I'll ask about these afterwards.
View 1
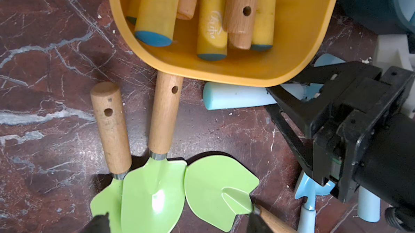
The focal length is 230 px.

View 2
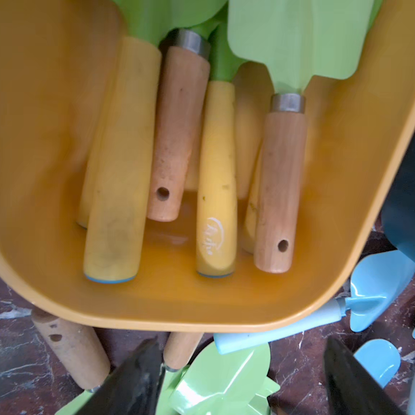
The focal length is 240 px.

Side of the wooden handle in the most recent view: right.
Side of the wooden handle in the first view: left.
